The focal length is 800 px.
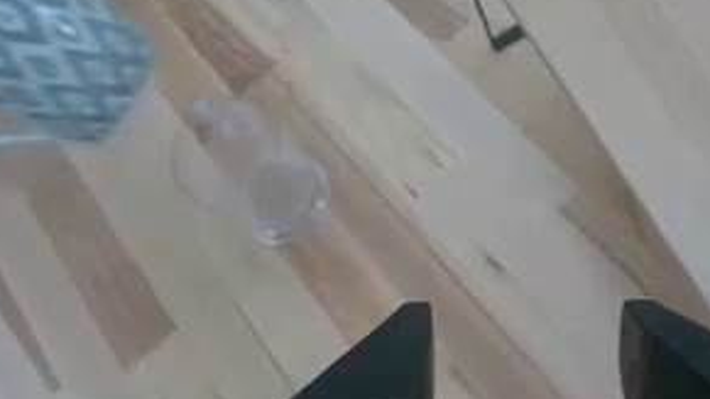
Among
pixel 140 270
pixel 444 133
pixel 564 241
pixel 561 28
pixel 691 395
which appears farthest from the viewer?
pixel 140 270

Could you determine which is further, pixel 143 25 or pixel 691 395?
pixel 143 25

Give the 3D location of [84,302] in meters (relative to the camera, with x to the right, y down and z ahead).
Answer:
(-0.192, 0.074, 0.600)

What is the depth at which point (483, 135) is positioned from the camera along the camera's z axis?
52.9 centimetres

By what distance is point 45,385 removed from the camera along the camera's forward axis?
0.589 meters

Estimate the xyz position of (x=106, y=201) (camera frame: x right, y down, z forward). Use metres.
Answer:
(-0.184, 0.002, 0.626)

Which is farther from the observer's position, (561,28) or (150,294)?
(150,294)

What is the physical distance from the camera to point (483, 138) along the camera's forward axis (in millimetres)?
529

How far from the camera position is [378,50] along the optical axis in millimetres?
583

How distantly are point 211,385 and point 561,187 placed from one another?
264 millimetres

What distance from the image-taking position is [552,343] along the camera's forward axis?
0.467 metres

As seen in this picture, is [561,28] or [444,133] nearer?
[561,28]

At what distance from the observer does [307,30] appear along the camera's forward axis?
0.613 meters

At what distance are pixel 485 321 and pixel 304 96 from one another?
8.60 inches

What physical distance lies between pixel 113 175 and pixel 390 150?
22.2 centimetres

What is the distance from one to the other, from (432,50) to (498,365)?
0.750 feet

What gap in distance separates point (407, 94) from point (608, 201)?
0.163 metres

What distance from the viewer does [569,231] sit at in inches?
19.15

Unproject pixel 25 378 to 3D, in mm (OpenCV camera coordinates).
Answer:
(-231, 127, 596)

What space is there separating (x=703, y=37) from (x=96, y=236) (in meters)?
0.454

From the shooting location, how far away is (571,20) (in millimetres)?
368

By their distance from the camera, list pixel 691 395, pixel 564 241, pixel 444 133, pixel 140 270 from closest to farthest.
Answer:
pixel 691 395
pixel 564 241
pixel 444 133
pixel 140 270

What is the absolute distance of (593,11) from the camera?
0.365 metres
